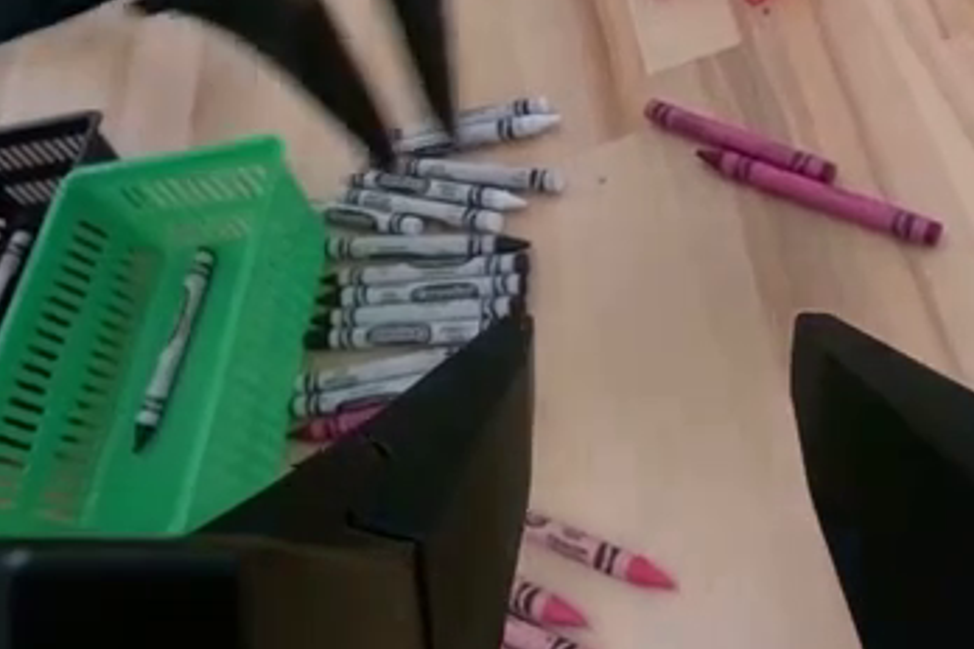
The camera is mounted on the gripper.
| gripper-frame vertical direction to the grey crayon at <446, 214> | down |
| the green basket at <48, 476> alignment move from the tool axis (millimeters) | left: 219, then down: 171 |
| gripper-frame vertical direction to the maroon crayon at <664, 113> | down |
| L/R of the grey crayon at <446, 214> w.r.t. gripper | left |
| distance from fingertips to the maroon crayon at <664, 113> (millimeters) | 257 |
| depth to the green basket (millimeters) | 350 |
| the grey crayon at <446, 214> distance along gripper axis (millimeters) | 244 |
